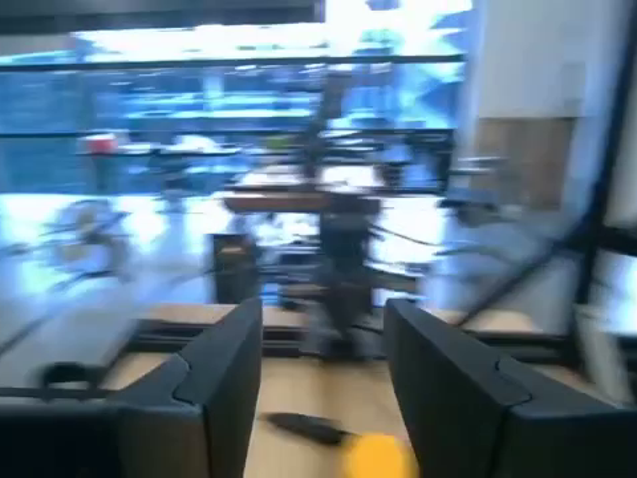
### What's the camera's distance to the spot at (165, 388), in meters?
0.06

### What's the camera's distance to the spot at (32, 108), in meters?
3.80

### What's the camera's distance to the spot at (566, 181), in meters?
3.26

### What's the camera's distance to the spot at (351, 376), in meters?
0.67

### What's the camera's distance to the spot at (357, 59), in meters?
3.41

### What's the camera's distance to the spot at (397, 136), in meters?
3.32

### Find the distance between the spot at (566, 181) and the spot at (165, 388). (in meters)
3.72

